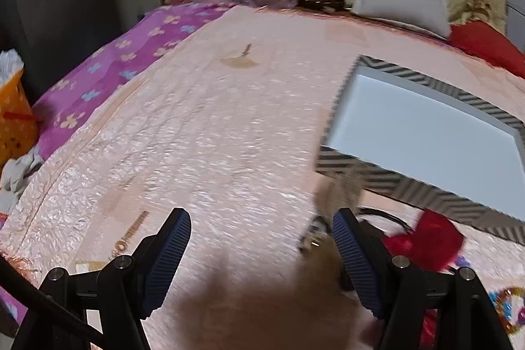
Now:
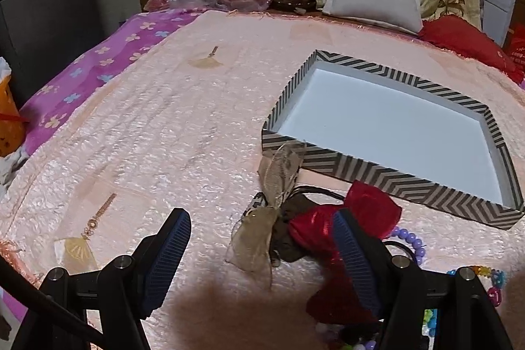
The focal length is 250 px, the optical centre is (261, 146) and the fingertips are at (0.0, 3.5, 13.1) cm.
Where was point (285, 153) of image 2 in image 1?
[352, 176]
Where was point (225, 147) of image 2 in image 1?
[272, 161]
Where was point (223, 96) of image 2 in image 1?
[264, 101]
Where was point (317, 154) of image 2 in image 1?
[379, 175]
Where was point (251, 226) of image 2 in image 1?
[312, 256]
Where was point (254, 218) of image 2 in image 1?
[316, 247]
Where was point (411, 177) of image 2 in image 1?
[468, 201]
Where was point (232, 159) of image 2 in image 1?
[281, 175]
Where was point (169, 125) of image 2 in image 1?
[205, 132]
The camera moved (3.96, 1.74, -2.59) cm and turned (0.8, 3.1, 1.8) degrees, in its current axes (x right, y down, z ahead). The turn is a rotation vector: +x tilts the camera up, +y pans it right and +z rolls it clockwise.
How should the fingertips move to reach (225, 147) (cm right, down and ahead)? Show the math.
Match in image 1: (272, 161)
Lens distortion: small
With the camera's turn undone = (272, 161) rotated by (-0.8, -3.1, -1.8) degrees = (259, 164)
Parallax in x = 259 - 225 = 34 px
Pixels from centre = 259 - 261 = -2 px
Depth = (focal length × move right - pixels from centre × move ahead) / parallax = (250 × 3.96 - (-2) × (-2.59)) / 34 = (990 - 5.18) / 34 = 984.82 / 34 = 29.0 cm
Right of the camera = (x - centre x) × depth / focal length = (225 - 261) × 29.0 / 250 = -4.2 cm
Down from the camera = (y - centre y) × depth / focal length = (147 - 146) × 29.0 / 250 = 0.1 cm
From the fingertips = (right, down, depth) - fingertips = (-4.2, 0.1, 29.0) - (0.0, 3.5, 13.1) = (-4.2, -3.4, 15.9) cm
Between the fingers? no
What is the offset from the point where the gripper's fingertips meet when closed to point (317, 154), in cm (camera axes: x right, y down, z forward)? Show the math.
Match in image 1: (379, 175)
Lens distortion: too large to triangulate
Estimated depth ≈ 23.1 cm
Right of the camera = (x - centre x) × depth / focal length = (317 - 261) × 23.1 / 250 = 5.2 cm
Down from the camera = (y - centre y) × depth / focal length = (154 - 146) × 23.1 / 250 = 0.7 cm
From the fingertips = (right, down, depth) - fingertips = (5.2, 0.7, 23.1) - (0.0, 3.5, 13.1) = (5.2, -2.8, 10.0) cm
Between the fingers? no
